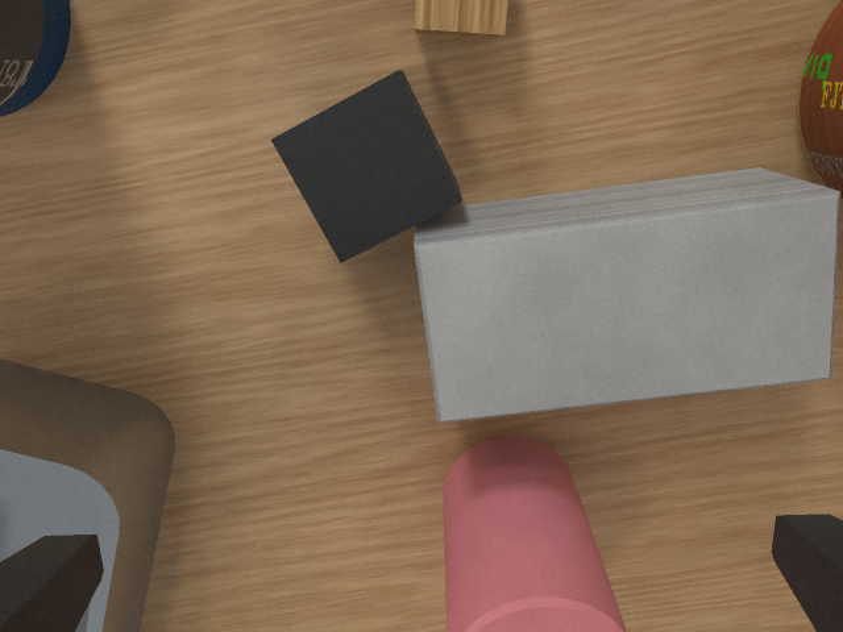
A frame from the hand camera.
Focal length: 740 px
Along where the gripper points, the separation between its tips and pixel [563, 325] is 8.1 cm.
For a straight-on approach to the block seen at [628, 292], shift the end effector 4.8 cm right and 1.5 cm up.
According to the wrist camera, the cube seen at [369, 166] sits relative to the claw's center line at 4.3 cm up.
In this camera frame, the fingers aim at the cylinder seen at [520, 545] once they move down.
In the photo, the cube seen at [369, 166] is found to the left of the gripper.
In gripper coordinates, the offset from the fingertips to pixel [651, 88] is 6.3 cm right, 6.2 cm up and 12.7 cm forward.
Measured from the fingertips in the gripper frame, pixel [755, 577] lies 11.6 cm right, 10.4 cm down and 12.9 cm forward.
